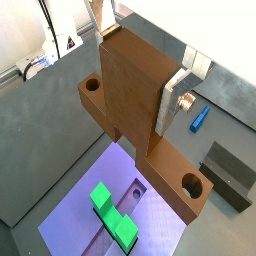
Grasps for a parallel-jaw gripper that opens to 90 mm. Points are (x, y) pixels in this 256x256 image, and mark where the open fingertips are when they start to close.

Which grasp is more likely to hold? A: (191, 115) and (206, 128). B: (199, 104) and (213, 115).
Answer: A

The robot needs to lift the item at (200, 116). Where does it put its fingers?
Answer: [[194, 115], [206, 124]]

